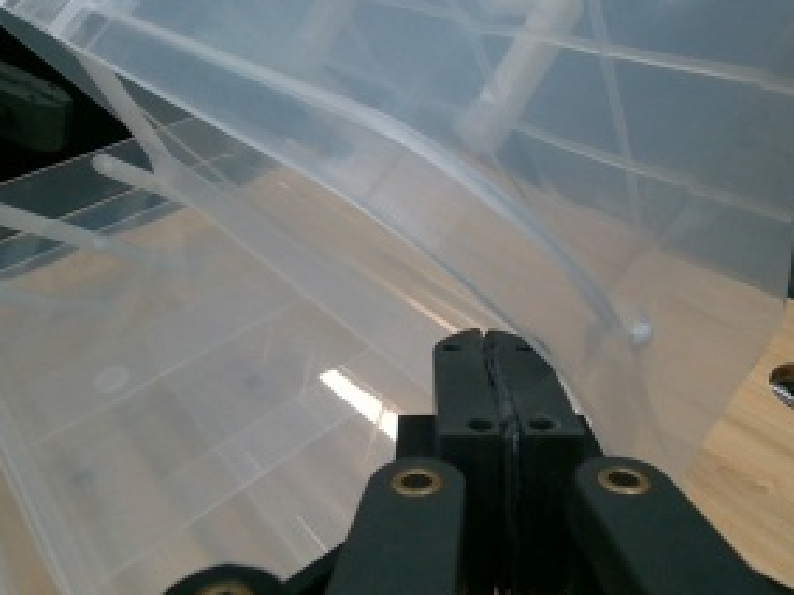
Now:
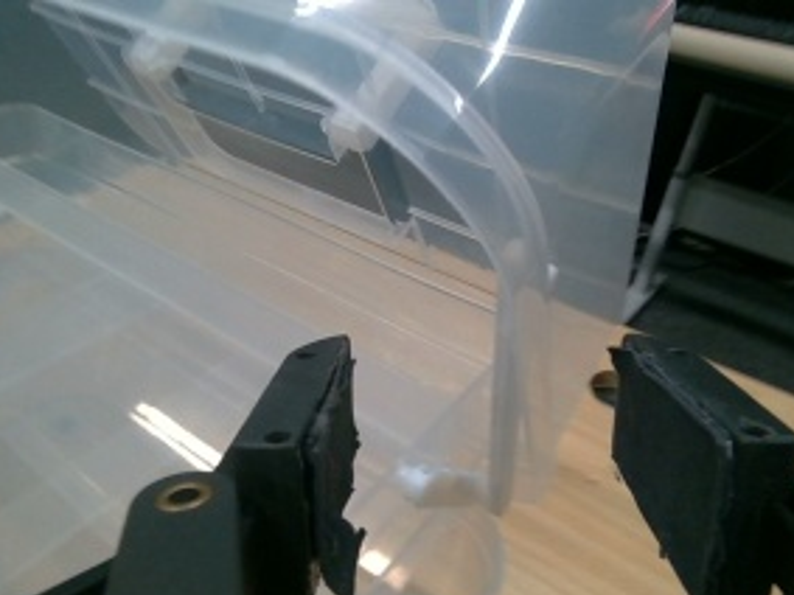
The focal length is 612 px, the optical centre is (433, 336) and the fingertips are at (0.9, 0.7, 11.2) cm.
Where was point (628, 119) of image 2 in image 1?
[770, 125]
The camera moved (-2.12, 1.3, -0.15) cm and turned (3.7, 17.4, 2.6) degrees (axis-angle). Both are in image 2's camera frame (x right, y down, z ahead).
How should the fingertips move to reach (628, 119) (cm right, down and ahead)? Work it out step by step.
Match in image 1: (770, 125)
Lens distortion: small
With the camera's turn undone = (770, 125) rotated by (-3.7, -17.4, -2.6) degrees = (545, 179)
Disparity in x = 545 - 628 = -83 px
Pixels from centre = 545 - 433 = 112 px
Depth = (focal length * move right - pixels from centre * move ahead) / disparity = (612 * (-2.12) - 112 * (-0.15)) / (-83) = (-1297.44 - (-16.8)) / (-83) = -1280.64 / (-83) = 15.4 cm
Right of the camera = (x - centre x) * depth / focal length = (628 - 433) * 15.4 / 612 = 4.9 cm
Down from the camera = (y - centre y) * depth / focal length = (119 - 336) * 15.4 / 612 = -5.5 cm
From the fingertips = (right, down, depth) - fingertips = (4.9, -5.5, 15.4) - (0.9, 0.7, 11.2) = (4.0, -6.2, 4.2) cm
Is that point where the fingertips would close? no
